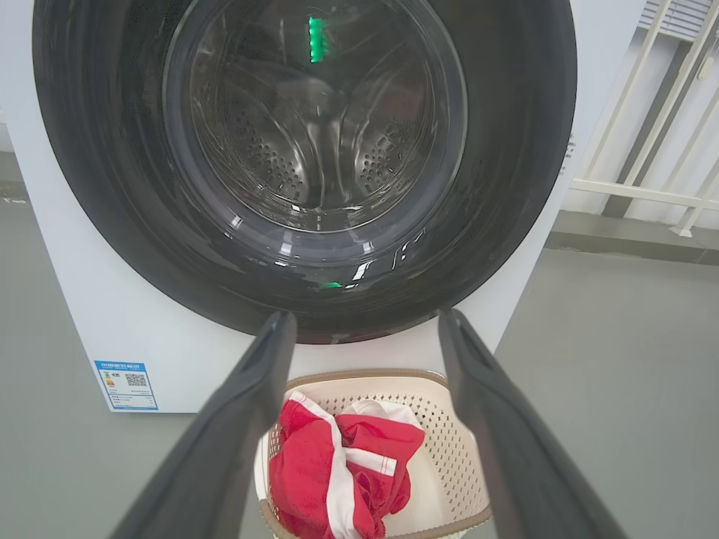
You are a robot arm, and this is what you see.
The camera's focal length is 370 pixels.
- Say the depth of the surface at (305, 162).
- 17.7in from the camera.
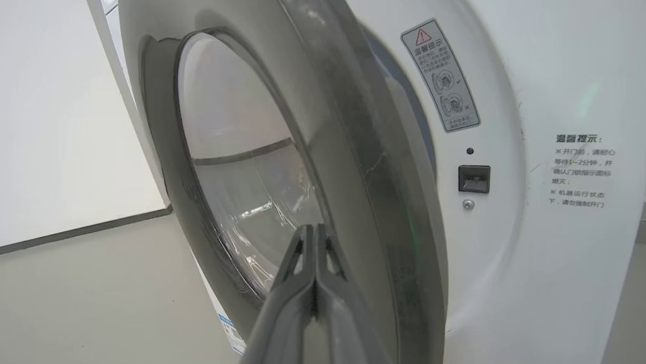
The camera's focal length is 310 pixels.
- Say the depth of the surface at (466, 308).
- 12.2in from the camera.
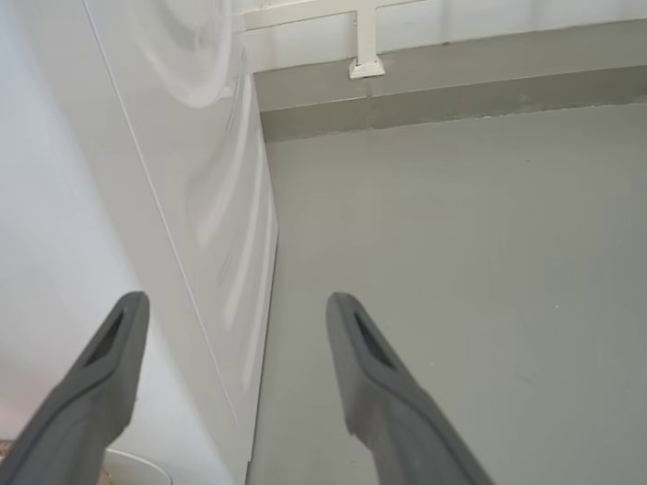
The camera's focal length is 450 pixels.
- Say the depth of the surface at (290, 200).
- 34.7in from the camera.
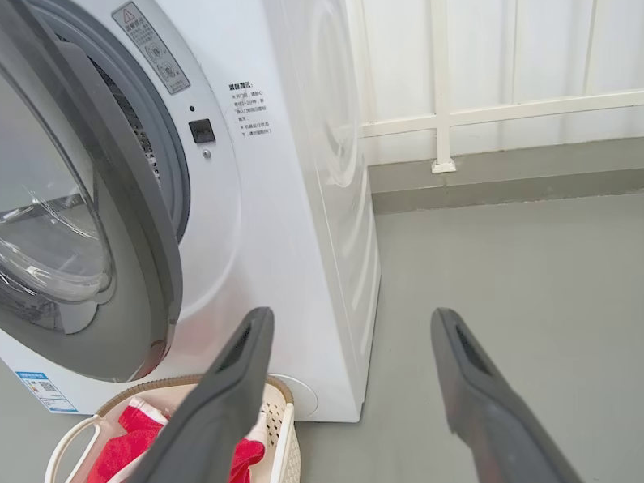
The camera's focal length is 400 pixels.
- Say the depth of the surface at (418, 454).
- 22.3in from the camera.
